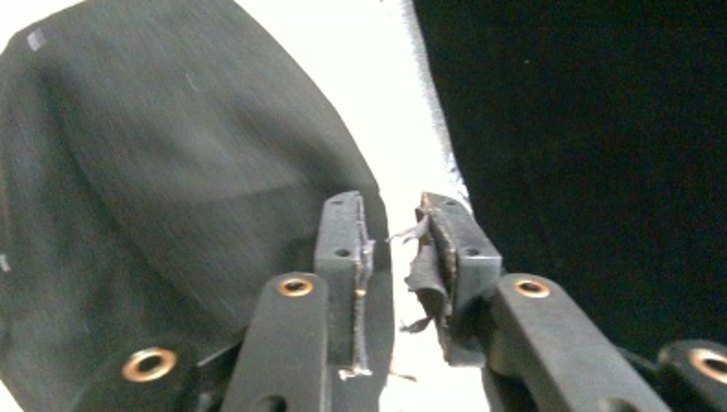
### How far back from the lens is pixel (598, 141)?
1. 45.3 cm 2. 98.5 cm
2. 98.5 cm

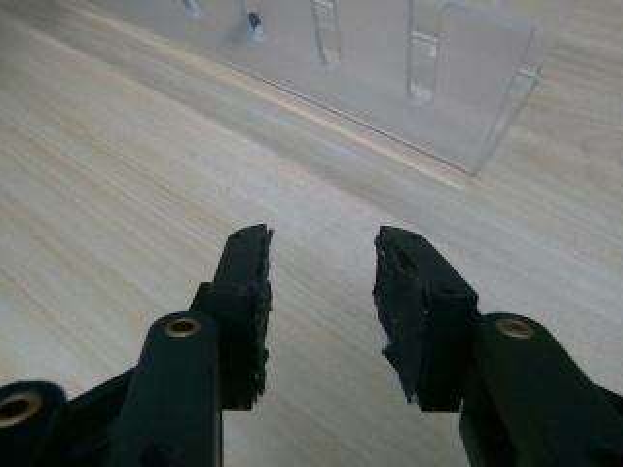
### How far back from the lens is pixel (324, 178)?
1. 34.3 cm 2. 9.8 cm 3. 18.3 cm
3. 18.3 cm

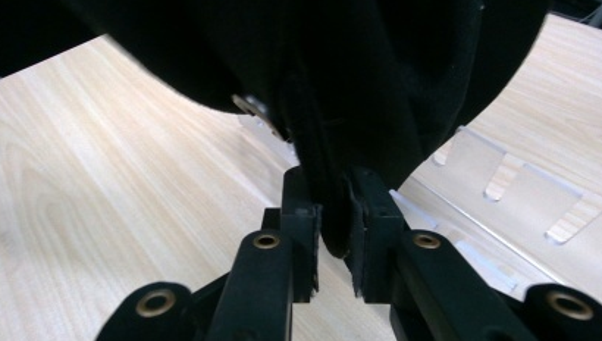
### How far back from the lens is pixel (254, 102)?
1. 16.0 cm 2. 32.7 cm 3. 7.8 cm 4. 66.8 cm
3. 7.8 cm

